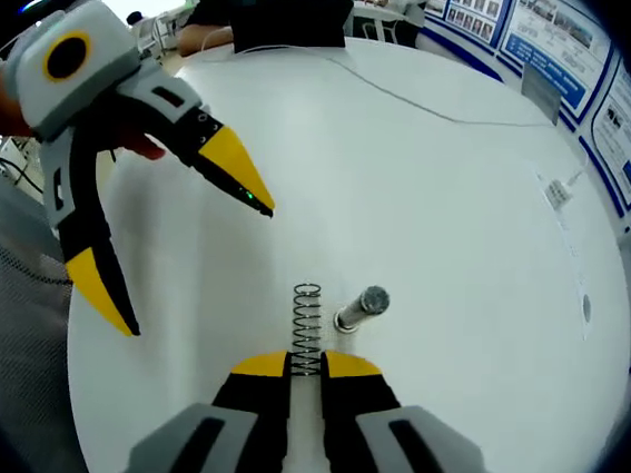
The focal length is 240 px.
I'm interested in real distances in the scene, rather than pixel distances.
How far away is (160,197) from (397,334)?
8.27 inches

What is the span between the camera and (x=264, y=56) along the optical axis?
328mm

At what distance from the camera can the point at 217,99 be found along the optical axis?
0.799ft

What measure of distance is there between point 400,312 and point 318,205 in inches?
3.70

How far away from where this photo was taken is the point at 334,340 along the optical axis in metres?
0.13

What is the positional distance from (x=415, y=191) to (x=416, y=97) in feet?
0.65

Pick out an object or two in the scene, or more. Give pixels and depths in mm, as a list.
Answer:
- metal pin [361, 307]: 86 mm
- spring [306, 321]: 132 mm

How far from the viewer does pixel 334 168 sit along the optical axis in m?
0.19

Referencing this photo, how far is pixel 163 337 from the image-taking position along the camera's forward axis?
118 millimetres

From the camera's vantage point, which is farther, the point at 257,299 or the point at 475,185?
the point at 475,185

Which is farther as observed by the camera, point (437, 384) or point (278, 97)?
point (278, 97)

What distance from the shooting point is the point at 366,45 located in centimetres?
40.1

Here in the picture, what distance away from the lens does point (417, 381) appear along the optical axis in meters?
0.12

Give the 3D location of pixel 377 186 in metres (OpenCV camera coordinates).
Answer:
(0.051, -0.041, 0.184)

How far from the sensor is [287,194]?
0.571 feet

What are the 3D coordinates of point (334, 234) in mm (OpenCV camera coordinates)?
(13, -2, 161)
